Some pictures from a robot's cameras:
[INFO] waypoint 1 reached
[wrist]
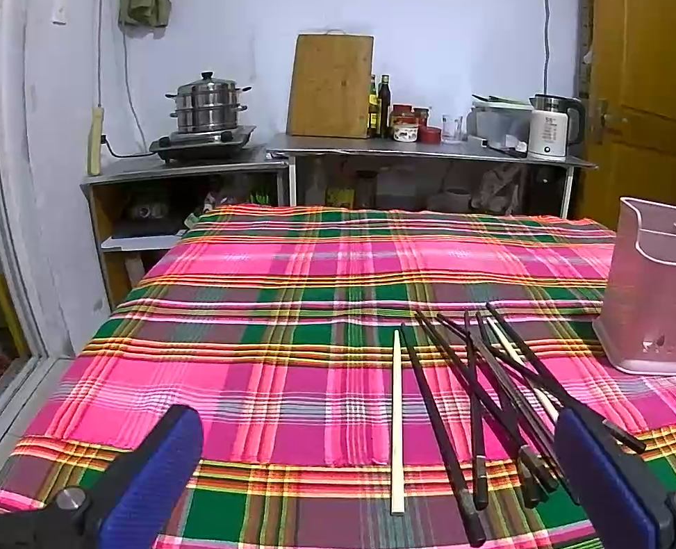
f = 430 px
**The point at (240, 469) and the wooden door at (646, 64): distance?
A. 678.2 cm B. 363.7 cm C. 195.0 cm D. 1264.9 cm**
C.

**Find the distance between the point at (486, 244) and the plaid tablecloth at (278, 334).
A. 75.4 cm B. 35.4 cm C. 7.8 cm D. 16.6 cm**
B.

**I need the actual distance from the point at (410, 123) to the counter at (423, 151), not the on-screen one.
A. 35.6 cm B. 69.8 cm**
A.

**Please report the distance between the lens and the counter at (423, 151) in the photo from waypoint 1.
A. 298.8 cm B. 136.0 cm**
B.

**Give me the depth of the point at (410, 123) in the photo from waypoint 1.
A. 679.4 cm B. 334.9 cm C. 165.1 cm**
C.

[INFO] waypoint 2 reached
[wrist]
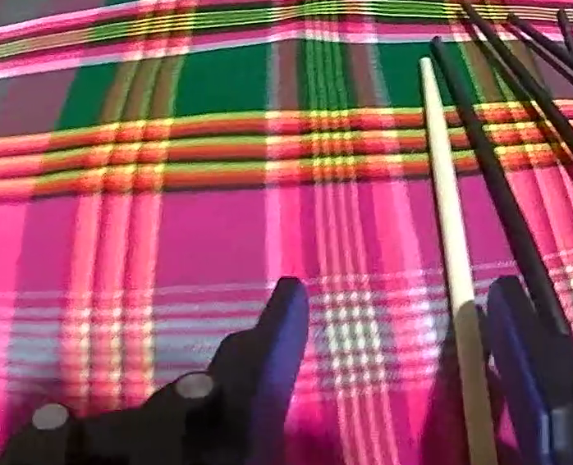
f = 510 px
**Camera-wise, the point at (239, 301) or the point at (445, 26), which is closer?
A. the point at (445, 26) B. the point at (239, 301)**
B.

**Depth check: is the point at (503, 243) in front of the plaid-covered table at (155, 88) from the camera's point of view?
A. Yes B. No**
A.

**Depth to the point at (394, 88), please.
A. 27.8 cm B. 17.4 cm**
B.

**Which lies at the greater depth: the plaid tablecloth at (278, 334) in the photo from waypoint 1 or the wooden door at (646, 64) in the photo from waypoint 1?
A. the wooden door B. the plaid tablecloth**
A.

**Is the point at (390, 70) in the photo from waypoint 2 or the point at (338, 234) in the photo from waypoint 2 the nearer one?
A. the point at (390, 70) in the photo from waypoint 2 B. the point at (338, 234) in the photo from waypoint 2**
B.

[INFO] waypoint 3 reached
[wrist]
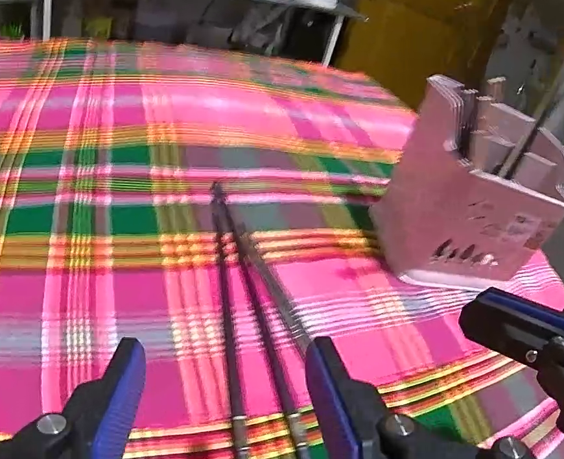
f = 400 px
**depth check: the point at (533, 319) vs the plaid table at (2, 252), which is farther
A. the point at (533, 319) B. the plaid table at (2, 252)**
B.

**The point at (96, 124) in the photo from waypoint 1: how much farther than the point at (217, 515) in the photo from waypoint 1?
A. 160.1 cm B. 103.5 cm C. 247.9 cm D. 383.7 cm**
B.

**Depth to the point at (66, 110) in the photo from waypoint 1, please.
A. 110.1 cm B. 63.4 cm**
A.

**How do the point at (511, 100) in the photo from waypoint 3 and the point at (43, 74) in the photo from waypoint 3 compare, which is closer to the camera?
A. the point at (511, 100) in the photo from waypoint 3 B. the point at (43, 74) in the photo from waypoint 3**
B.

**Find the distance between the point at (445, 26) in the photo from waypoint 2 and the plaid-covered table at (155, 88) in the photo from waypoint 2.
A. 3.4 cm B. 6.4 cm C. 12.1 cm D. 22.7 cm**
C.

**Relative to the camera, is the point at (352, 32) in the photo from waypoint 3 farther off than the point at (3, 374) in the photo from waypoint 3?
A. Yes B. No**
A.

